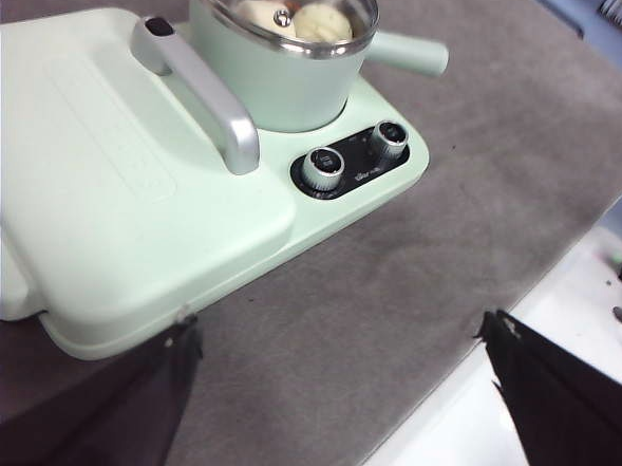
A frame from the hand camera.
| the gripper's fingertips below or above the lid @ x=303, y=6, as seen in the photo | below |
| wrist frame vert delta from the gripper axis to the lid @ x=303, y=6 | up 3.6 inches |
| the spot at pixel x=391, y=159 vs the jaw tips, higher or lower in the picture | higher |
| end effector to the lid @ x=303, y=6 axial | 12.2 inches |
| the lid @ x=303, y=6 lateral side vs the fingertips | left |
